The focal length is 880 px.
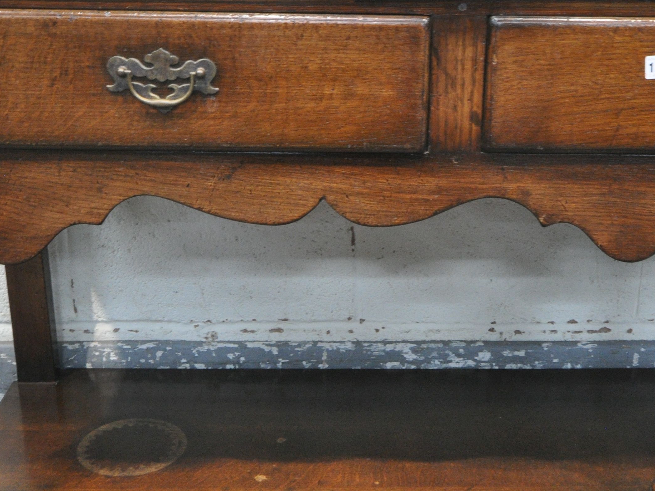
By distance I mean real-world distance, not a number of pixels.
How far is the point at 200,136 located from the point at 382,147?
0.21 m

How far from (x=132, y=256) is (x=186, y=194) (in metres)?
0.68

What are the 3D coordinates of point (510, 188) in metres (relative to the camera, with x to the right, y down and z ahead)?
(0.22, -0.07, 1.03)

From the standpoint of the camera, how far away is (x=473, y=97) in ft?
3.28

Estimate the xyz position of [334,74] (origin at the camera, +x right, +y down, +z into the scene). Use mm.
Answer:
(9, -193, 995)

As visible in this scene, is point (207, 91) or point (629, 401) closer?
point (207, 91)

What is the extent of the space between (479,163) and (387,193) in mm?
114

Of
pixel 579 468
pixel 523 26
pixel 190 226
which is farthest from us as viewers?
pixel 190 226

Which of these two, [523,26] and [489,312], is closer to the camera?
[523,26]

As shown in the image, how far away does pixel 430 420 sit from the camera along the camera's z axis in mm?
1514

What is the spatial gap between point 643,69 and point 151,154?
1.88 feet

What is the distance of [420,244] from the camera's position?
1.67m

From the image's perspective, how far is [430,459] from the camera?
4.58ft

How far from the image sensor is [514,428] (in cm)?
148

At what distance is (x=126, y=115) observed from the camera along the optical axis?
3.34ft

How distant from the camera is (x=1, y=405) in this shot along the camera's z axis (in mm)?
1603

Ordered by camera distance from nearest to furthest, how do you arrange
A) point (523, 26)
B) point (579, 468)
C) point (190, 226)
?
point (523, 26) → point (579, 468) → point (190, 226)

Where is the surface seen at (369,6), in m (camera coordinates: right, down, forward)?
(0.05, -0.27, 0.98)

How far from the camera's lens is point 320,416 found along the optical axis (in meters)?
1.53

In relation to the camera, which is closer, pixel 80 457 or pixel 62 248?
pixel 80 457

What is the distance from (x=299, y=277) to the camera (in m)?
1.70

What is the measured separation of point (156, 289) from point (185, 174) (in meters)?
0.71

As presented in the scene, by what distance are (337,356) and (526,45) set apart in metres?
0.91
